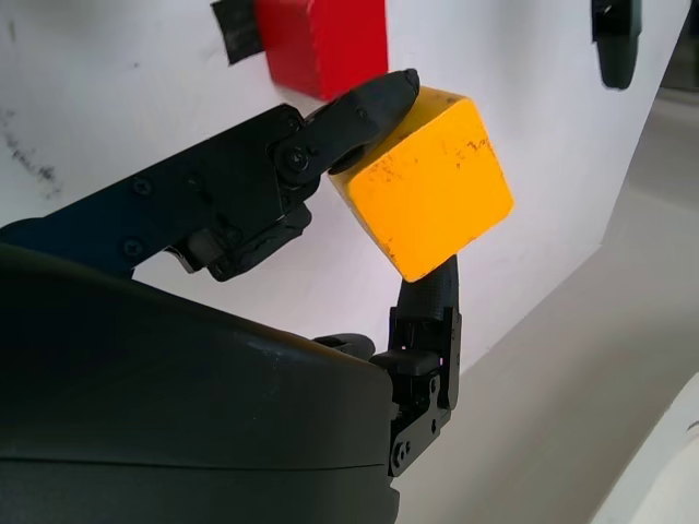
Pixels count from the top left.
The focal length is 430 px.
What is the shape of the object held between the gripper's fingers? Cube-shaped.
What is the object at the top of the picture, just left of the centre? It is a red block.
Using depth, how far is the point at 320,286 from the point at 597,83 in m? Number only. 0.447
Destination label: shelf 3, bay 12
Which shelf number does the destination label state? Shelf 3.
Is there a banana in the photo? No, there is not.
